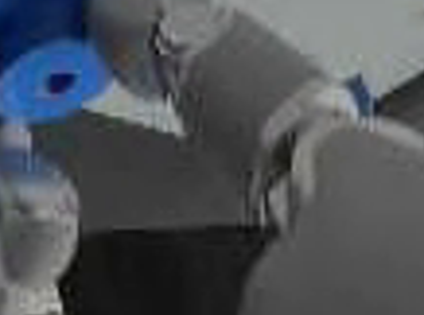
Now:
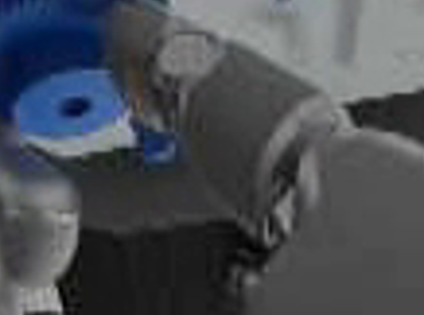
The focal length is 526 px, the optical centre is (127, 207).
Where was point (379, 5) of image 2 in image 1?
out of view
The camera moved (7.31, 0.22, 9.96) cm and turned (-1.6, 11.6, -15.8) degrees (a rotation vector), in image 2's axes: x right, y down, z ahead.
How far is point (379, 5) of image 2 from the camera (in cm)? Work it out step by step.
In image 1: out of view, so can't triangulate
Depth ≈ 14.7 cm
